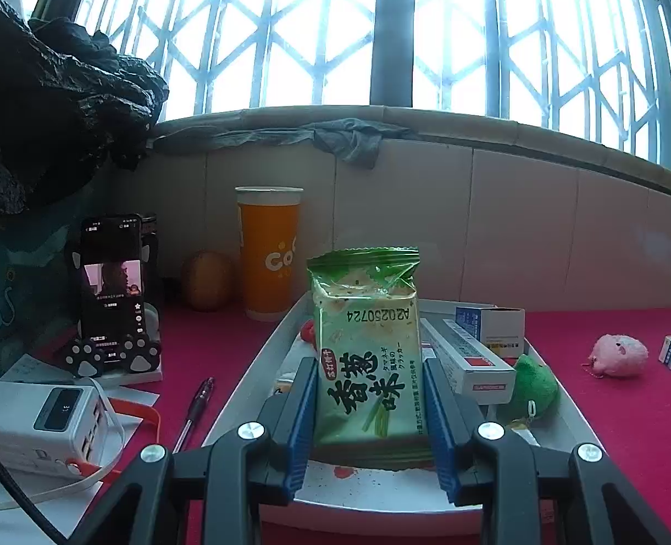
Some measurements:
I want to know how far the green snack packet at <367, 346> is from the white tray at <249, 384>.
Going straight from the green snack packet at <367, 346> to the white tray at <249, 384> covers 15.6 cm.
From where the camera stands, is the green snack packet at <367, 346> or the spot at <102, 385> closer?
In the comparison between the green snack packet at <367, 346> and the spot at <102, 385>, the closer to the camera is the green snack packet at <367, 346>.
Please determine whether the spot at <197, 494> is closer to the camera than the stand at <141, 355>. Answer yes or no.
yes
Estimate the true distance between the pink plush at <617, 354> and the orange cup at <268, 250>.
From the pink plush at <617, 354> to the orange cup at <268, 250> it is 42.5 cm.
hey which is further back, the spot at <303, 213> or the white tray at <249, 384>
As for the spot at <303, 213> and the white tray at <249, 384>, the farther away is the spot at <303, 213>.
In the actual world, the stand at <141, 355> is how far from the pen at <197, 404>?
A string stretched from the stand at <141, 355> to the pen at <197, 404> would measure 7.9 cm.
